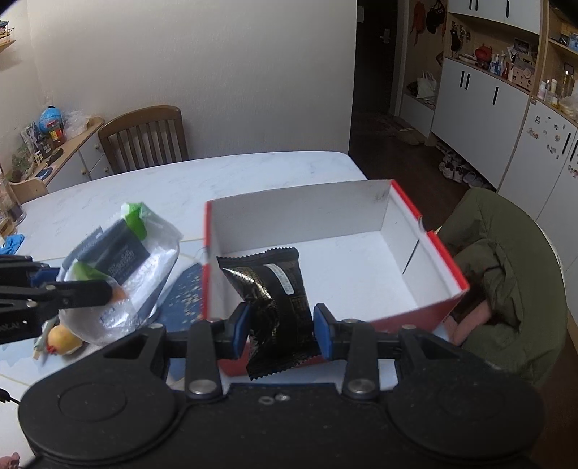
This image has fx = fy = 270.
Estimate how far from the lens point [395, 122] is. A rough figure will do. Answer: 105 inches
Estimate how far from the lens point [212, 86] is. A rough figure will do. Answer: 42 inches
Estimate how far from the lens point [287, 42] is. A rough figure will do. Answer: 38 inches
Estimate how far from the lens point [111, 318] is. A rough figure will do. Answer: 6 inches
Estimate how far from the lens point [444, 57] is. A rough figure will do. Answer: 64 inches
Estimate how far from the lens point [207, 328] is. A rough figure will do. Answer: 4 inches
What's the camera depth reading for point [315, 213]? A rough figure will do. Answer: 16 inches
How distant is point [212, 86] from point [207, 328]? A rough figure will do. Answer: 51 inches
